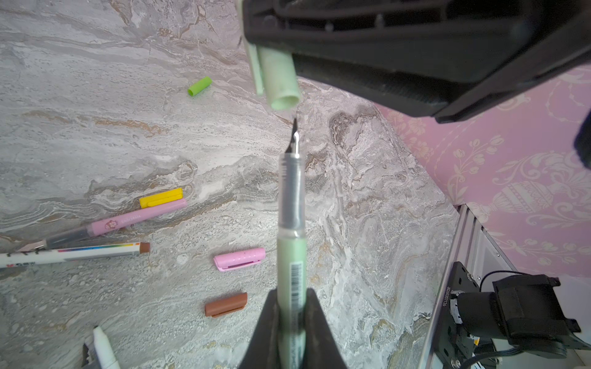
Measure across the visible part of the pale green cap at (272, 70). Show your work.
Real size ≈ 1.6 cm
Endpoints: (252, 75), (293, 65)
Size in the image = sqrt((293 - 252)^2 + (75 - 65)^2) = 42 px
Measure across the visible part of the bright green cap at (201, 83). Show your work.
Real size ≈ 4.3 cm
Endpoints: (188, 94), (210, 78)
Size in the image = sqrt((210 - 188)^2 + (94 - 78)^2) = 27 px
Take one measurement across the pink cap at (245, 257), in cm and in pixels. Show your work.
Real size ≈ 5.7 cm
Endpoints: (215, 264), (265, 254)
Size in the image = sqrt((265 - 215)^2 + (264 - 254)^2) = 51 px
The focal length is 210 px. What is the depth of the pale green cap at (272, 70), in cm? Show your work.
Depth = focal length * real size / size in the image = 210 * 1.6 / 42 = 8.0 cm
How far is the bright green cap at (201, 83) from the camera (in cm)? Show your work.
Depth = focal length * real size / size in the image = 210 * 4.3 / 27 = 33.4 cm
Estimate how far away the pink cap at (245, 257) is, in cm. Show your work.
Depth = focal length * real size / size in the image = 210 * 5.7 / 51 = 23.5 cm
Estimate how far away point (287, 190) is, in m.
0.079
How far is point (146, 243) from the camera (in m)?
0.205
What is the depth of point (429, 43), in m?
0.053
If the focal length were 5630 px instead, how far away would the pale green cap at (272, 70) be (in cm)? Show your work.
Depth = focal length * real size / size in the image = 5630 * 1.6 / 42 = 214.5 cm
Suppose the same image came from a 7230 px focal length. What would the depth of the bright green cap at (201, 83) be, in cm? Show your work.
Depth = focal length * real size / size in the image = 7230 * 4.3 / 27 = 1151.4 cm
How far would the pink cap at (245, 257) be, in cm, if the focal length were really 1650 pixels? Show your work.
Depth = focal length * real size / size in the image = 1650 * 5.7 / 51 = 184.4 cm
